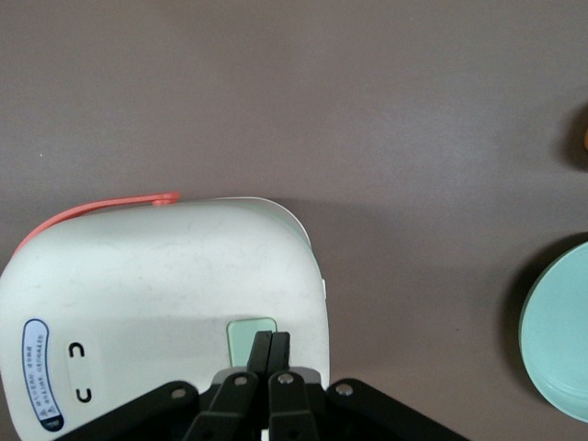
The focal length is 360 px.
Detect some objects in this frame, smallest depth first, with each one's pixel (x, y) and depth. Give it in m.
white toy bread machine: [107, 304]; 0.182 m
mint green plate: [553, 333]; 0.359 m

